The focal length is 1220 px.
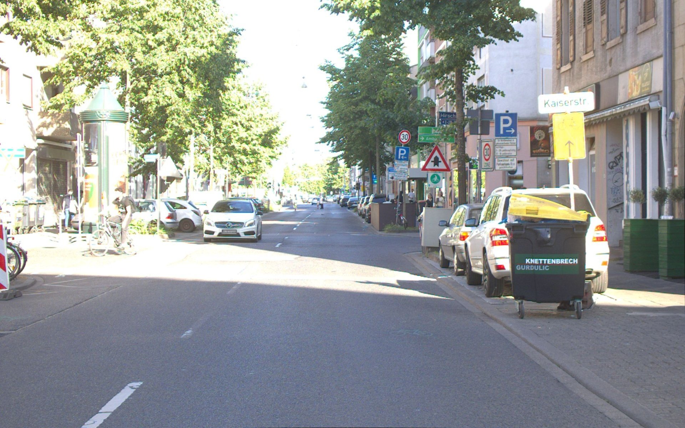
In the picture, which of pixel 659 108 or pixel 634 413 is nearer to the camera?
pixel 634 413

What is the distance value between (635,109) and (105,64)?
25.3m

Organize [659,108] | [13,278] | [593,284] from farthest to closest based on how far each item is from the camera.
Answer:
[659,108] → [13,278] → [593,284]

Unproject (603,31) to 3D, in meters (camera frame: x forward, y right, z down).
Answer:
(30.78, 6.64, -4.46)

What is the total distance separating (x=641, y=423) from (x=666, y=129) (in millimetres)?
18054

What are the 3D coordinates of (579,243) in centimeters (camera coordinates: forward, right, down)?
(1524, 298, 41)

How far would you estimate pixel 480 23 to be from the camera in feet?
91.2

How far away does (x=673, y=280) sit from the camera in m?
21.2

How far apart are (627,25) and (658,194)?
5233 mm

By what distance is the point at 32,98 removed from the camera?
50.3 m

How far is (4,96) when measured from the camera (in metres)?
43.1

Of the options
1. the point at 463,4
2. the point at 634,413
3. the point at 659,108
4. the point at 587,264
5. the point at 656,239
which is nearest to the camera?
the point at 634,413

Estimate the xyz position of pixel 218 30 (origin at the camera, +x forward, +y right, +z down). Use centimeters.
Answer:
(4552, -454, -664)

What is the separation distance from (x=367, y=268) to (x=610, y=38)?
28.7 feet

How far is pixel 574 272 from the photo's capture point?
15.3 m

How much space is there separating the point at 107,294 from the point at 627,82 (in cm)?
1393

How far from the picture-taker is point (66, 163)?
5596 centimetres

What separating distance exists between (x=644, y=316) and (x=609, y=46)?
16.1 metres

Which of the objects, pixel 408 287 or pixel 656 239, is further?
pixel 656 239

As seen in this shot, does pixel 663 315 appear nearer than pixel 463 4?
Yes

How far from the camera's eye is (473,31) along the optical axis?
27.8 m

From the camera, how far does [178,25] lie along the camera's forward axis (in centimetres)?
4469

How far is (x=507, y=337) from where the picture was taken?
1397 cm
